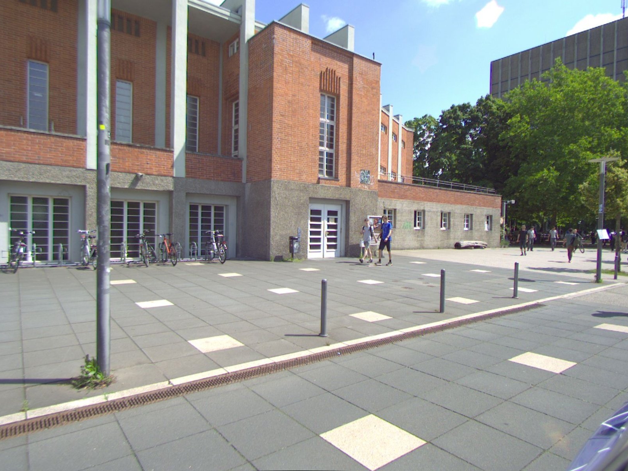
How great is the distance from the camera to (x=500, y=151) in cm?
4504

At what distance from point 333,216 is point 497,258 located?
8788 mm

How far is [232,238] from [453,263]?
944 centimetres

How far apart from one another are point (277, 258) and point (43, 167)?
331 inches

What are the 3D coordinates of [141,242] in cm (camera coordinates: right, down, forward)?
(-553, 21, 1232)

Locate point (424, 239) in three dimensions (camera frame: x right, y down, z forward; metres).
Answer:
(7.28, 0.25, 25.93)

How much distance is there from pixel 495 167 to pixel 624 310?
138 feet

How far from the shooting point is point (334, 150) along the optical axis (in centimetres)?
1748

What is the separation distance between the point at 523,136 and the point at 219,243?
120 ft

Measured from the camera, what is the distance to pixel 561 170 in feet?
121

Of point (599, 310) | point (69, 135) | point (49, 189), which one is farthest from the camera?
point (69, 135)

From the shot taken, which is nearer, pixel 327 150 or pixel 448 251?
pixel 327 150

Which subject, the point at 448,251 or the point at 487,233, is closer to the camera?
the point at 448,251

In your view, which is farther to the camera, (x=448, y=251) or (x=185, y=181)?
(x=448, y=251)

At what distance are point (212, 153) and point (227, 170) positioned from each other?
2.82 m

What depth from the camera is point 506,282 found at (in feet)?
37.0

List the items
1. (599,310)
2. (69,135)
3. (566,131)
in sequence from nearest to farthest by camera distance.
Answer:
1. (599,310)
2. (69,135)
3. (566,131)

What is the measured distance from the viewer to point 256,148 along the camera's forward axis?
16.0m

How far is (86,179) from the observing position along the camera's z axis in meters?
12.9

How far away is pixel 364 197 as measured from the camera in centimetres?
1818

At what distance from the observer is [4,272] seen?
33.2ft

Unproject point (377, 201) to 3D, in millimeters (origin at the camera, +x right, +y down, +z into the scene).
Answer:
(3033, -1571, 18778)

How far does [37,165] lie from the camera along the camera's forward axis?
12.0 m
